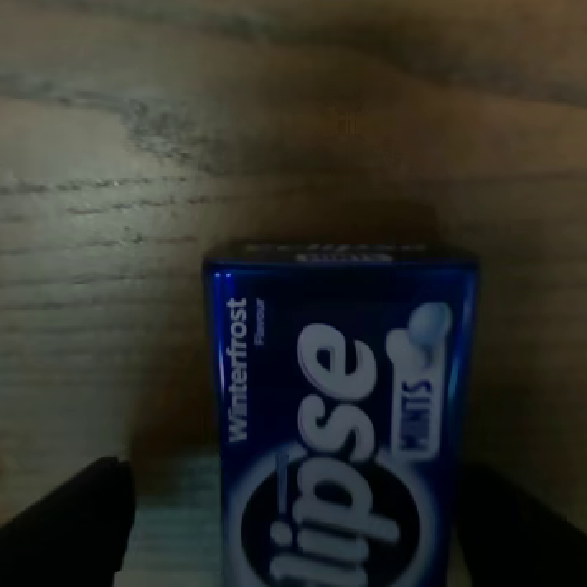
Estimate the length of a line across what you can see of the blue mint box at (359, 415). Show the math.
Real span: about 3.4 cm
Edge pixels: (220, 415), (460, 415)
Apparent span = 460 - 220 = 240 px
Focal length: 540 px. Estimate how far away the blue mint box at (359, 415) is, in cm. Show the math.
Depth = focal length * real span / apparent span = 540 * 3.4 / 240 = 7.7 cm
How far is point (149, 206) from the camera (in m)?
0.095
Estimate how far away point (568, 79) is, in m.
0.092
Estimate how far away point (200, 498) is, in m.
0.106
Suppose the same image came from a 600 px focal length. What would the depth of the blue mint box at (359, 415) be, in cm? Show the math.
Depth = focal length * real span / apparent span = 600 * 3.4 / 240 = 8.5 cm
